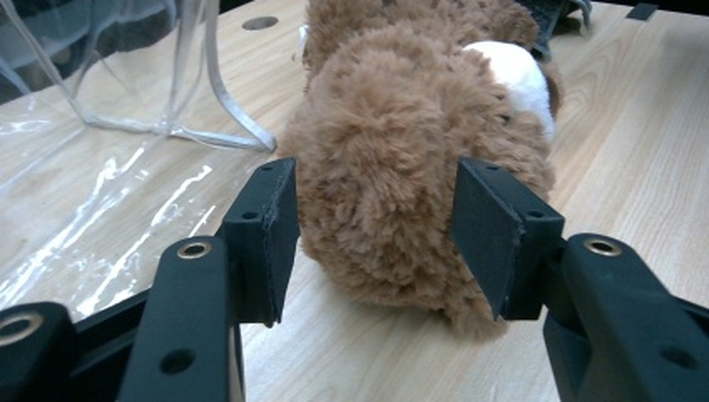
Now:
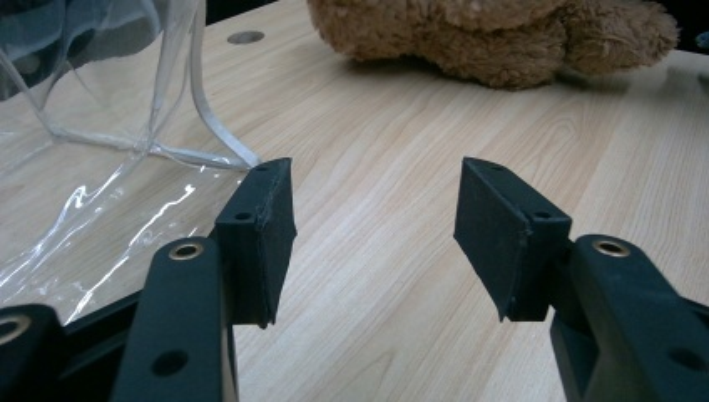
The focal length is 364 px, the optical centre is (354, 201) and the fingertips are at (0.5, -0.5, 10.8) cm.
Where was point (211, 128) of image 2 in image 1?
[229, 110]
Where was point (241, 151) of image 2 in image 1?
[257, 131]
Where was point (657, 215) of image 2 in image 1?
[666, 182]
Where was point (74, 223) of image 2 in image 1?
[105, 202]
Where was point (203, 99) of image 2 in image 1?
[220, 84]
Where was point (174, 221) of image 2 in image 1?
[196, 197]
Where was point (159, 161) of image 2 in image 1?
[182, 143]
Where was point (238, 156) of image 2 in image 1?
[254, 136]
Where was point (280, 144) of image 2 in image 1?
[294, 125]
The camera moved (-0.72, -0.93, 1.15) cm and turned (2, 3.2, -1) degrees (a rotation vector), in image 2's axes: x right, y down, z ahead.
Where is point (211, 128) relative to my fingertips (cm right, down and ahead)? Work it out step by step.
Match in image 1: (229, 110)
Lens distortion: small
Corrected for the turn = (229, 110) rotated by (-2, -3.2, 1) degrees = (208, 119)
Shift in y = 119 - 128 = -9 px, too small to triangulate
Depth by eye ≈ 26.1 cm
Right of the camera = (x - centre x) * depth / focal length = (211 - 354) * 26.1 / 364 = -10.3 cm
Down from the camera = (y - centre y) * depth / focal length = (128 - 201) * 26.1 / 364 = -5.2 cm
From the fingertips = (right, down, depth) - fingertips = (-10.3, -5.2, 26.1) - (0.5, -0.5, 10.8) = (-10.8, -4.7, 15.3) cm
Between the fingers? no
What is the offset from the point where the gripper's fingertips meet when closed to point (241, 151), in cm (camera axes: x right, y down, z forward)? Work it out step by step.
Match in image 1: (257, 131)
Lens distortion: small
Corrected for the turn = (257, 131) rotated by (-2, -3.2, 1) degrees = (237, 141)
Shift in y = 141 - 151 = -10 px
Pixels from centre = 141 - 201 = -60 px
Depth = (focal length * move down - pixels from centre * move ahead) / shift = (364 * (-0.93) - (-60) * 1.15) / (-10) = (-338.52 - (-69)) / (-10) = -269.52 / (-10) = 27.0 cm
Right of the camera = (x - centre x) * depth / focal length = (241 - 354) * 27.0 / 364 = -8.4 cm
Down from the camera = (y - centre y) * depth / focal length = (151 - 201) * 27.0 / 364 = -3.7 cm
From the fingertips = (right, down, depth) - fingertips = (-8.4, -3.7, 27.0) - (0.5, -0.5, 10.8) = (-8.9, -3.2, 16.2) cm
Between the fingers? no
